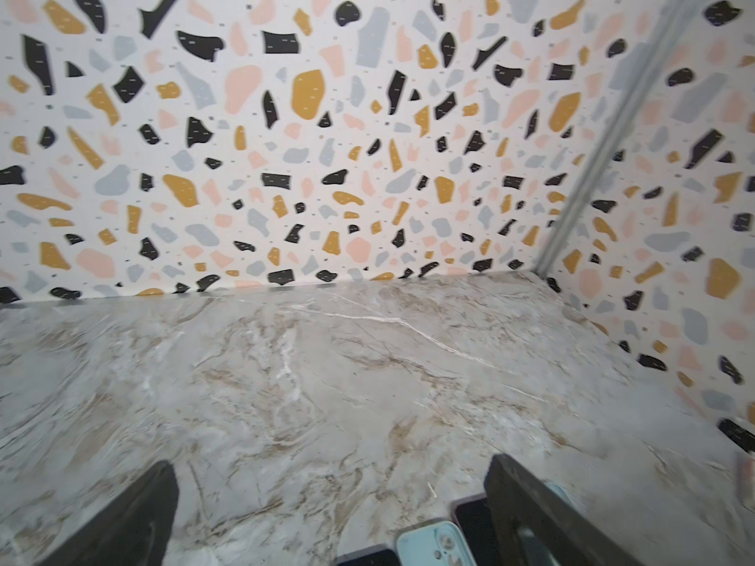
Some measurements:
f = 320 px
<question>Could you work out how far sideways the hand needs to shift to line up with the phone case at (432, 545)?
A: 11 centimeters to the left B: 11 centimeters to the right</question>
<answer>B</answer>
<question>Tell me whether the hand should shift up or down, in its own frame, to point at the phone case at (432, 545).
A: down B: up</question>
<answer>A</answer>
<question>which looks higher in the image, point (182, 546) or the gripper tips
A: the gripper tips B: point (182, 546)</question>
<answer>A</answer>
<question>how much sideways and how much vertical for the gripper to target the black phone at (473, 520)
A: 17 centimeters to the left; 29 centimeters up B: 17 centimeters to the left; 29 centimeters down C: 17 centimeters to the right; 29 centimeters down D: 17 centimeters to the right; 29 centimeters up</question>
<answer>C</answer>
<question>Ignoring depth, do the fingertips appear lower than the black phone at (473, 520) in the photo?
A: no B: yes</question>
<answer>A</answer>
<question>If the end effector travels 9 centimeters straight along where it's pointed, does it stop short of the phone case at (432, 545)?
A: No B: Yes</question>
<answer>B</answer>
